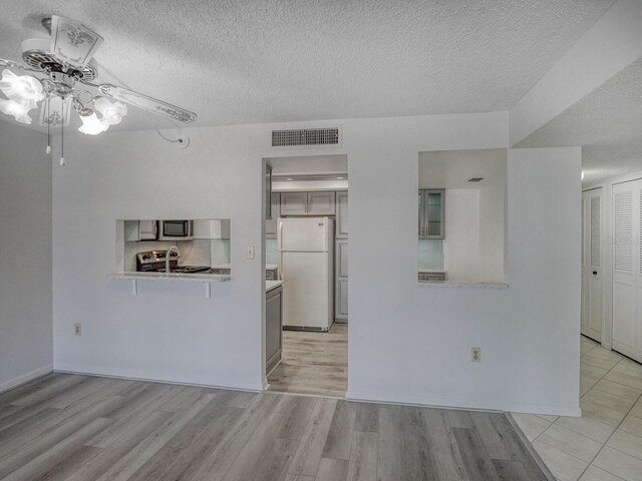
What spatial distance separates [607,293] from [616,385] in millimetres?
1364

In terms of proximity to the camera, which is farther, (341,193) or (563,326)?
(341,193)

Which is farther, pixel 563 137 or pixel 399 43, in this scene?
pixel 563 137

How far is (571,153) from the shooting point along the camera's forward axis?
101 inches

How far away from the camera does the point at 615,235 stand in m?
3.90

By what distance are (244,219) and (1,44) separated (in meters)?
1.78

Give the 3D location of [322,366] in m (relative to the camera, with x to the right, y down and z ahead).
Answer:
(0.02, 1.32, 3.58)

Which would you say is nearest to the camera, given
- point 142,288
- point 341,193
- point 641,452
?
point 641,452

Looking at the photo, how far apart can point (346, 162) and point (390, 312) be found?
1447 mm

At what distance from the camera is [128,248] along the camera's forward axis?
359cm

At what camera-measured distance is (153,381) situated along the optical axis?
10.3ft

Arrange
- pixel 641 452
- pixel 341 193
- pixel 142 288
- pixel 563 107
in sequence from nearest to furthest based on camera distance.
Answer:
pixel 563 107 → pixel 641 452 → pixel 142 288 → pixel 341 193

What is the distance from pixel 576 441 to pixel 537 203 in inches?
64.9

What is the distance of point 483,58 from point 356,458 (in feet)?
7.95

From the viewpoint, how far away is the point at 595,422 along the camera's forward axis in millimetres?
2492

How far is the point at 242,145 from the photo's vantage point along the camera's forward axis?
9.82ft

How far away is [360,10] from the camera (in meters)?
1.46

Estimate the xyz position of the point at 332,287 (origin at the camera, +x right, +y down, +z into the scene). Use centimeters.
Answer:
(18, 71, 519)

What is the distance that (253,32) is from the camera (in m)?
1.62

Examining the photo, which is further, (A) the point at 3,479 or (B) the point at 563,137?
(B) the point at 563,137

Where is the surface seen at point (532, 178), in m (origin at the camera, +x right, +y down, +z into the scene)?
(1.62, -0.47, 2.61)

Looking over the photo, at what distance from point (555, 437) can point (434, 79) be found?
2486 millimetres

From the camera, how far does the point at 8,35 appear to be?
166 cm
